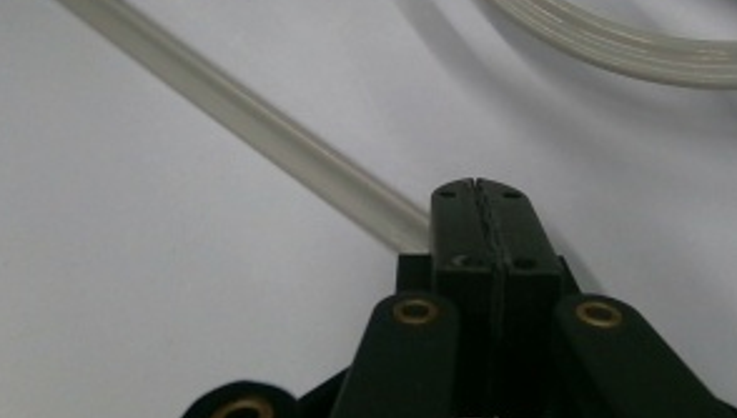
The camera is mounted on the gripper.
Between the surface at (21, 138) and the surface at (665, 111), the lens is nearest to the surface at (665, 111).
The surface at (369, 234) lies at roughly 4.5 in from the camera.
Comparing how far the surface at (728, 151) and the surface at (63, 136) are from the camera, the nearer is the surface at (728, 151).
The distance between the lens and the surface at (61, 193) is 5.8 in.
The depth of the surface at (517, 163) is 5.2 in.
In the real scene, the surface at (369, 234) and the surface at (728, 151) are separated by 3.5 in, point to point.
